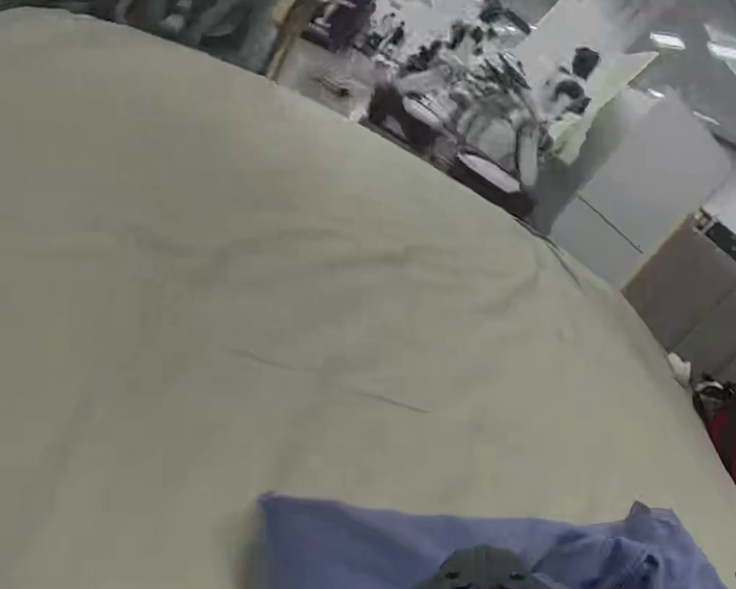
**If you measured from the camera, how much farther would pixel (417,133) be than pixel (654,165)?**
About 847 mm

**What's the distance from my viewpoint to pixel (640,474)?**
About 367 mm

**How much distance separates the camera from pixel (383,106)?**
About 3445 mm

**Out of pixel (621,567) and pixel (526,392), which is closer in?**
Pixel (621,567)

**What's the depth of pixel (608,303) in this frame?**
About 949 mm

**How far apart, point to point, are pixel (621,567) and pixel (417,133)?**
About 3708 mm

